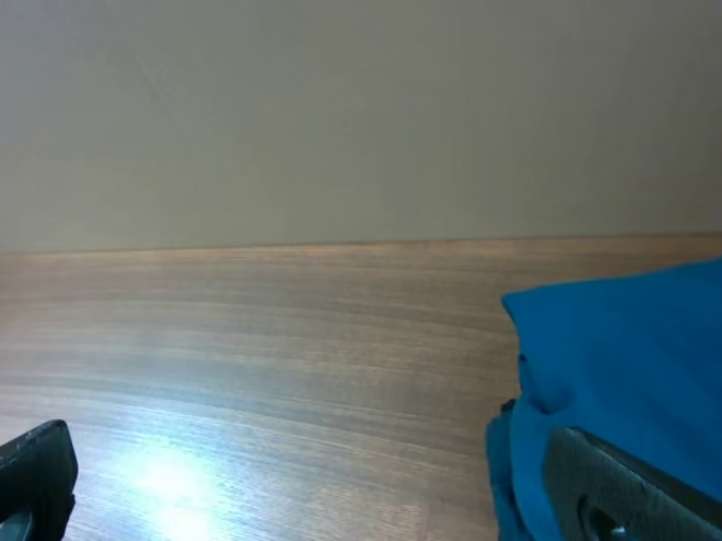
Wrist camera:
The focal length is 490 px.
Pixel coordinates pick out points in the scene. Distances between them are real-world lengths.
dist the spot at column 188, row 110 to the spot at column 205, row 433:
0.332 metres
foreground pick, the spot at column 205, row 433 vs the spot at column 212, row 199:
the spot at column 205, row 433
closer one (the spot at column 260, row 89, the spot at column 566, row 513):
the spot at column 566, row 513
